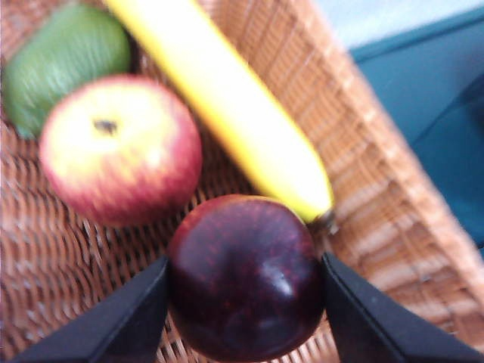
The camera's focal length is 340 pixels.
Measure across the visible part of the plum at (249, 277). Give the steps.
Actual size ≈ 4.8 cm
Edge pixels: (169, 283), (320, 273)
Size in pixels = √((320 - 169)² + (283 - 273)²) = 151 px
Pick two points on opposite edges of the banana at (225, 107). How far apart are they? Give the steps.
Actual size ≈ 4.0 cm
Edge pixels: (206, 124), (260, 79)
Size in pixels = √((260 - 206)² + (124 - 79)²) = 70 px
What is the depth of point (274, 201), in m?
0.121
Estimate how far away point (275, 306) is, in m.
0.098
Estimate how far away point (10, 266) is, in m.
0.148
